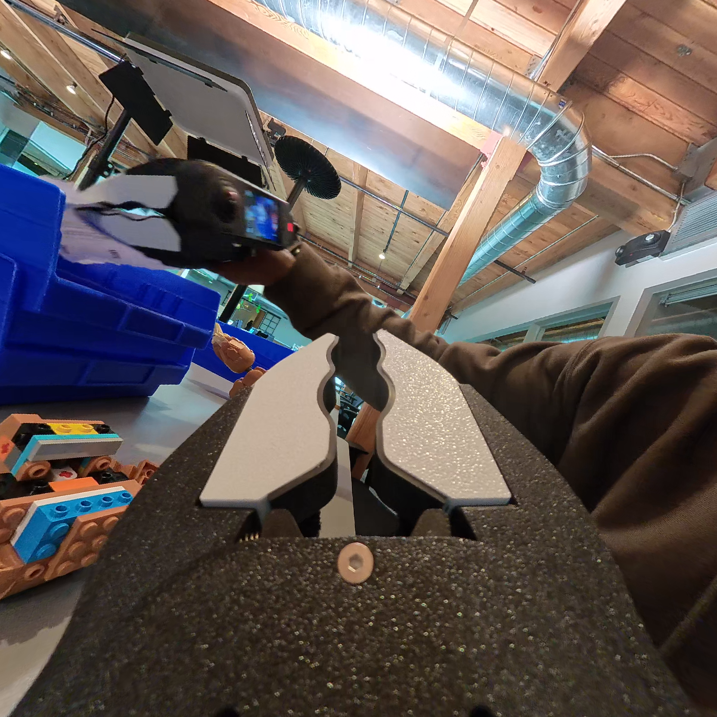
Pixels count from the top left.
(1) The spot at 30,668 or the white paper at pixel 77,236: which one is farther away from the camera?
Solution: The white paper at pixel 77,236 is the farther one.
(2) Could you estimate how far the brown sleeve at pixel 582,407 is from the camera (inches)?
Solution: 12.0 in.
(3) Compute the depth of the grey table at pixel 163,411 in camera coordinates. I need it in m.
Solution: Approximately 0.346 m.
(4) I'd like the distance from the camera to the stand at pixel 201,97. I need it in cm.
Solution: The depth is 63.8 cm.
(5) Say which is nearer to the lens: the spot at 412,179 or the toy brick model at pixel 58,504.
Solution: The toy brick model at pixel 58,504 is closer.
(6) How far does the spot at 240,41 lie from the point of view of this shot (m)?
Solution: The spot at 240,41 sits about 2.255 m away.
